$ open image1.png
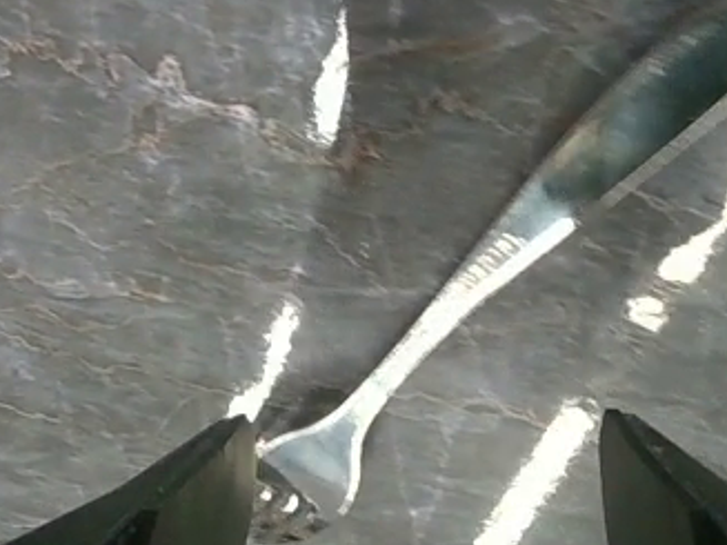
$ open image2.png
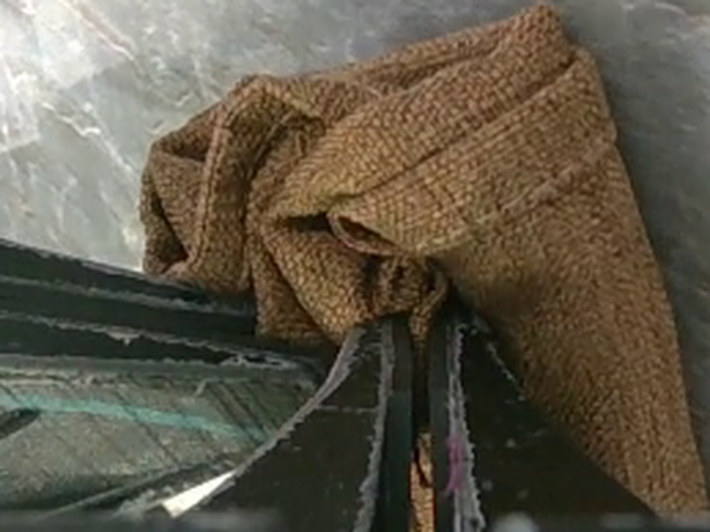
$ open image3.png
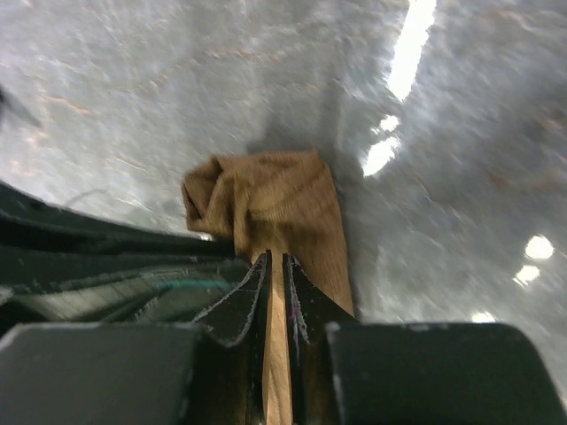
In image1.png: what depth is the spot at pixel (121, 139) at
16.0 centimetres.

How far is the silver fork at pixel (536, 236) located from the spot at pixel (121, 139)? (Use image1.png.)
It comes to 7.5 centimetres.

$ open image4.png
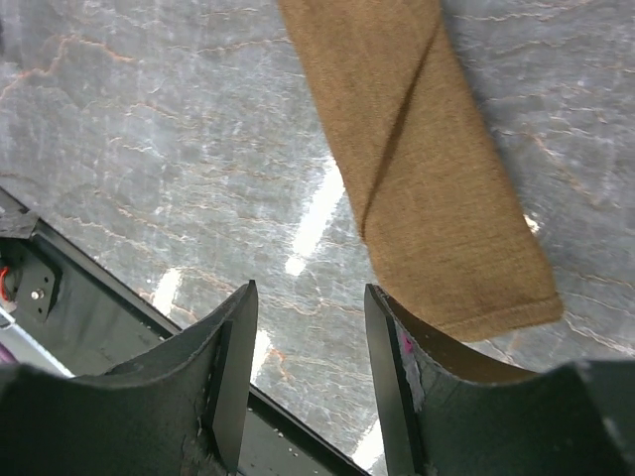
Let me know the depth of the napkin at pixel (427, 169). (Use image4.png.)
It's about 21.5 centimetres away.

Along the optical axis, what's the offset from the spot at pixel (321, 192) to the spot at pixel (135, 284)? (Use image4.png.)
Estimated 8.9 centimetres.

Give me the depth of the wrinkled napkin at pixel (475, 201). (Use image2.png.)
11.6 centimetres or so.

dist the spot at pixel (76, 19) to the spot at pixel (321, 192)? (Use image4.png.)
Approximately 25.6 centimetres.

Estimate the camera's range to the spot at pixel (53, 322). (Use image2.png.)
Depth: 12.5 centimetres.

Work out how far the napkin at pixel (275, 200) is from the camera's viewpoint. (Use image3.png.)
The depth is 13.6 centimetres.

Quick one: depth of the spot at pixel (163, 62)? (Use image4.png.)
I'd say 29.0 centimetres.

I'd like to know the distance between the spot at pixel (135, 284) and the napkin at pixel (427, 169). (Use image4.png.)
It's about 27.4 centimetres.

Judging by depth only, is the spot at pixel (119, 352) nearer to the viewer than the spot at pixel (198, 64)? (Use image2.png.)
yes

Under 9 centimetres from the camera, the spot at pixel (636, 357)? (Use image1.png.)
no

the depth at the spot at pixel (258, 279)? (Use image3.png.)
It's roughly 11.5 centimetres from the lens.

